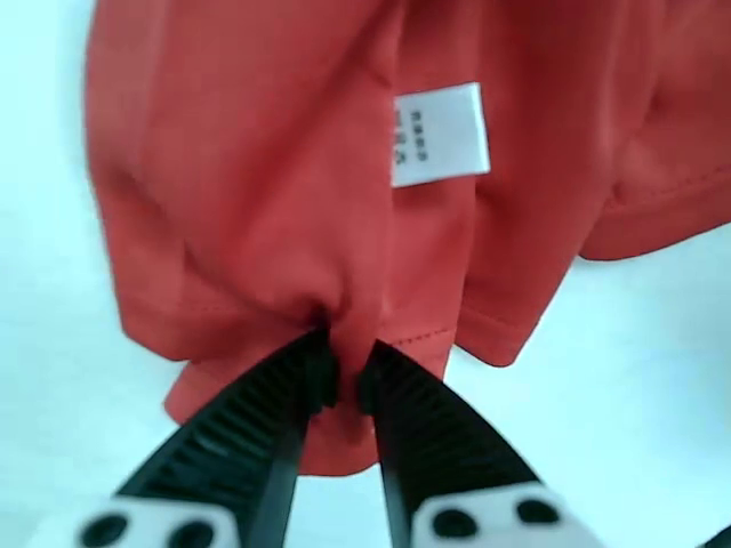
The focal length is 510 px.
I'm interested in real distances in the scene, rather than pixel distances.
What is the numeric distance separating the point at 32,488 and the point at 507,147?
0.199 metres

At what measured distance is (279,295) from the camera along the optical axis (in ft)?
0.449

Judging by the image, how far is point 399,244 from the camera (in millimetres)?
139

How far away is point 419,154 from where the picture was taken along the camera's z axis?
0.434 ft

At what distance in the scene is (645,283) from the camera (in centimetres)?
16.1

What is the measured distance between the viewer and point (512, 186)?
13.7cm

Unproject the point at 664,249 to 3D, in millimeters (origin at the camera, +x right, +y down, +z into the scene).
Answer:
(90, -8, 156)

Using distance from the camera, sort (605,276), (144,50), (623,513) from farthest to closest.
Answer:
(623,513) > (605,276) > (144,50)

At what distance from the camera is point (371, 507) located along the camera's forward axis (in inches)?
7.88

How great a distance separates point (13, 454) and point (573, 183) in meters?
0.201

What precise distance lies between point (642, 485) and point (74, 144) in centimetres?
22.7

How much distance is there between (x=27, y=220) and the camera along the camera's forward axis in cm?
14.2

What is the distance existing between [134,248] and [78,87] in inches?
1.66

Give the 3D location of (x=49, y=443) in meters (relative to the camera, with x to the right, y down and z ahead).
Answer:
(-0.108, 0.058, 0.178)

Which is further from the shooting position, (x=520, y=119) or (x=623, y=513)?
(x=623, y=513)

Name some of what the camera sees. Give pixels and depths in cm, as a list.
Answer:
- red shirt (287, 171): 13.0 cm

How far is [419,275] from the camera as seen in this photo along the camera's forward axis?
0.142 meters

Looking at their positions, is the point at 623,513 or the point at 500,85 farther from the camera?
the point at 623,513
